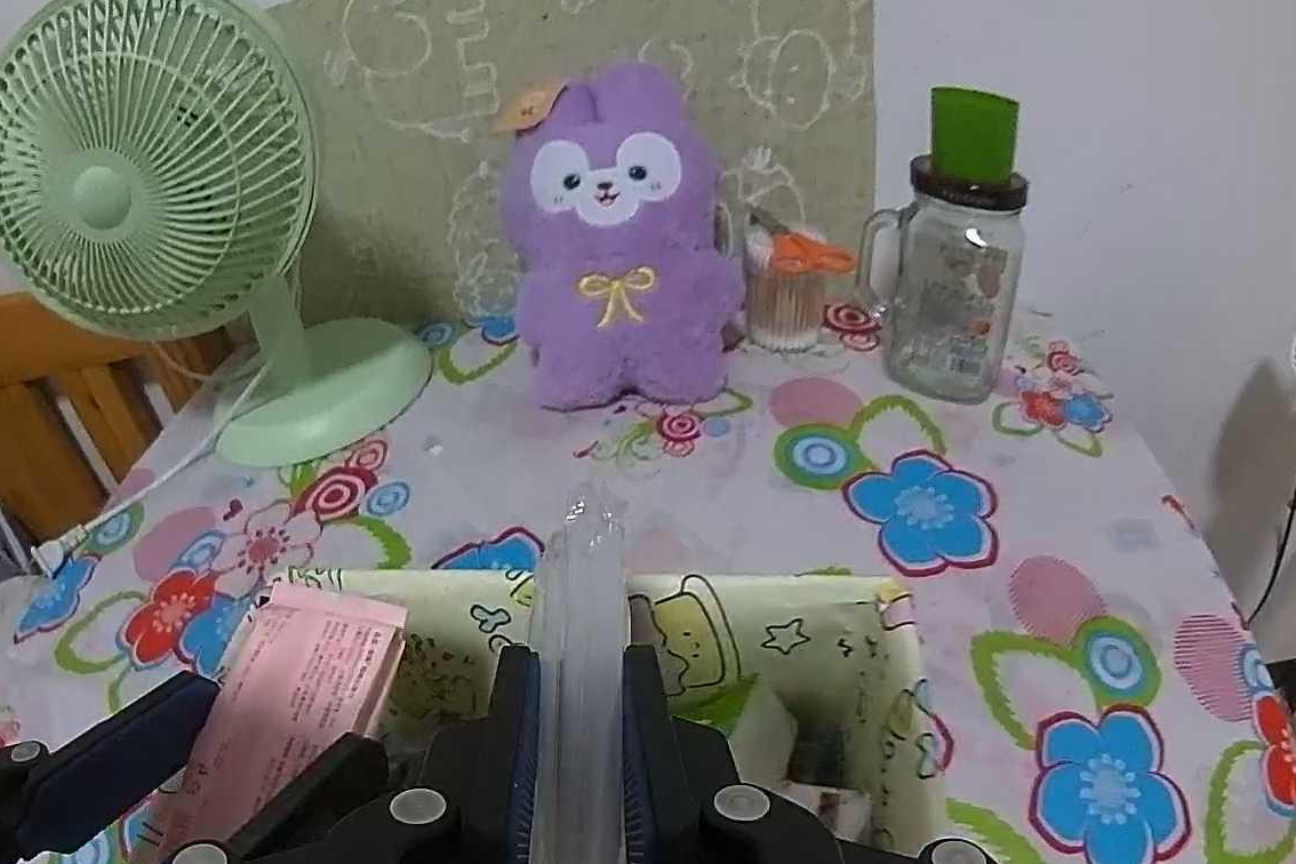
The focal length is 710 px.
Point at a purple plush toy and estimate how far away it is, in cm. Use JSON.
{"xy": [626, 294], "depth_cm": 39.2}
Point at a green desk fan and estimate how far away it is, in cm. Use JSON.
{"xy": [144, 165], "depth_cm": 26.8}
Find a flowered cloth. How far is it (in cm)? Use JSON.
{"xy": [1109, 743], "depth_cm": 21.3}
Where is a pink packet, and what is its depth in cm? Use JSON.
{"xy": [316, 660], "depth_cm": 14.1}
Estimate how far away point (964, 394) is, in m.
0.382
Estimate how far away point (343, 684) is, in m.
0.137
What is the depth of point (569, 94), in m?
0.406
